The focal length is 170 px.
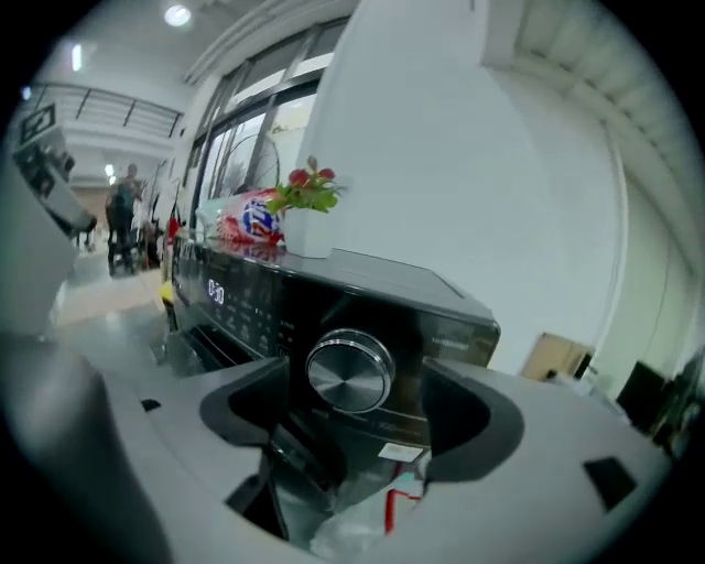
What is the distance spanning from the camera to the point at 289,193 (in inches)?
8.71

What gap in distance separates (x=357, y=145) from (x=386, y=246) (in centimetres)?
63.5

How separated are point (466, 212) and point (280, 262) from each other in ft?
2.971

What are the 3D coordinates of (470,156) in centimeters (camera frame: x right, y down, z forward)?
(62.3, -64.4, 64.0)

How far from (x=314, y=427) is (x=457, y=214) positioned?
94.8 cm

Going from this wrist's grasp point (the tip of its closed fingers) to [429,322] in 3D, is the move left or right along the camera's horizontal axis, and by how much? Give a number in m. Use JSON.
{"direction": "right", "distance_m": 0.061}

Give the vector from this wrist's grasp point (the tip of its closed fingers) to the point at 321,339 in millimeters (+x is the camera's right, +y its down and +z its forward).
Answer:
(-17, -6, 18)

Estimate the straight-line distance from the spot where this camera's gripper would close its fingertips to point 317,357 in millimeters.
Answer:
17

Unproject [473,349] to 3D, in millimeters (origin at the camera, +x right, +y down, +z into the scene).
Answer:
(89, 51, 101)

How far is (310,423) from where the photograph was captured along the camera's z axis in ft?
0.466

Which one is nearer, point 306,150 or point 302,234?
point 302,234

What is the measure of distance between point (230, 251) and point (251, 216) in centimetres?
18.0

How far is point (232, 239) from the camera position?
288mm

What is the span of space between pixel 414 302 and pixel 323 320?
0.229 feet

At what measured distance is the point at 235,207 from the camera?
0.964 feet

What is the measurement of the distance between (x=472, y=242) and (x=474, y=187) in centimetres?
28.7

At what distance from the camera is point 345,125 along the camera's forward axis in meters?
0.831

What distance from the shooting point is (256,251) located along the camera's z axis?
0.199 metres

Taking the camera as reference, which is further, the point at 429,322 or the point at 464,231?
the point at 464,231

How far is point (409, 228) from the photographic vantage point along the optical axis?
0.816 meters

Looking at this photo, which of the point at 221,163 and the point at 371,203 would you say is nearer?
the point at 371,203

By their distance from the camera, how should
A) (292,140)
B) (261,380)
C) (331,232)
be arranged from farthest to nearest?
(292,140) > (331,232) > (261,380)

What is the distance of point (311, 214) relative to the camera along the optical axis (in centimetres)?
21.0

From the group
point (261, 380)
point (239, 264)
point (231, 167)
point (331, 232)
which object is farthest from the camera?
point (231, 167)

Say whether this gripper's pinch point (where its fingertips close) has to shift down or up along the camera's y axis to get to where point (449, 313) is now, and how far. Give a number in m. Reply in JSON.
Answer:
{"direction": "up", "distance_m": 0.030}

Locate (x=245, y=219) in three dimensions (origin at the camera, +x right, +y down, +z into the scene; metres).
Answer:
(-0.215, -0.122, 0.294)

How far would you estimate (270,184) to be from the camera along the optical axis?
144.9cm
